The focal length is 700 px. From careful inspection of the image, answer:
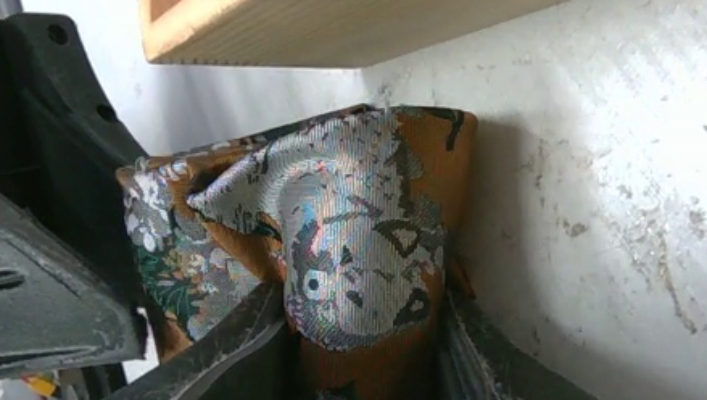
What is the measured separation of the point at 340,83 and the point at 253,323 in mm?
82

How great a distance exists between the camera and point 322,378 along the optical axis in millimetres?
117

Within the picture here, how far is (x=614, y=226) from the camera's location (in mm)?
116

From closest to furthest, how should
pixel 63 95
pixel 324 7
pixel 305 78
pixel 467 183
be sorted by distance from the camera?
pixel 324 7, pixel 467 183, pixel 305 78, pixel 63 95

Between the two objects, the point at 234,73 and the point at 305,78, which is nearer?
the point at 305,78

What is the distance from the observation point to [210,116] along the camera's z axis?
0.251m

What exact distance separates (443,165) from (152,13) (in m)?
0.064

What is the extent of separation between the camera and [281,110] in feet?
0.683

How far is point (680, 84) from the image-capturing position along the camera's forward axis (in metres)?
0.104

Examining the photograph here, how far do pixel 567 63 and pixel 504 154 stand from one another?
0.022 metres

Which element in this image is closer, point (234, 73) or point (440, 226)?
point (440, 226)

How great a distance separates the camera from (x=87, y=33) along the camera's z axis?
1.232ft

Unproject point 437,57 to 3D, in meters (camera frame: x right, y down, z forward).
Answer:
(0.018, -0.030, 0.149)

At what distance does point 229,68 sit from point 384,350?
0.146 m

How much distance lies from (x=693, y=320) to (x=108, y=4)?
309mm

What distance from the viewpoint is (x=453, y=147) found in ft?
0.408

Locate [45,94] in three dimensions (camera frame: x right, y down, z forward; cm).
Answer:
(-9.6, -3.3, 22.1)

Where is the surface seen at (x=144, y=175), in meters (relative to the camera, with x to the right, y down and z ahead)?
(-0.044, -0.005, 0.149)

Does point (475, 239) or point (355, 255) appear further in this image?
point (475, 239)

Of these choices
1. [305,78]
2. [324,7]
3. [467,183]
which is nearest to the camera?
[324,7]

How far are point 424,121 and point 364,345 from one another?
1.54 inches

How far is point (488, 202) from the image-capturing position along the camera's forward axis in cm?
14.0

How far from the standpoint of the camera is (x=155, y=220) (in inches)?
5.87
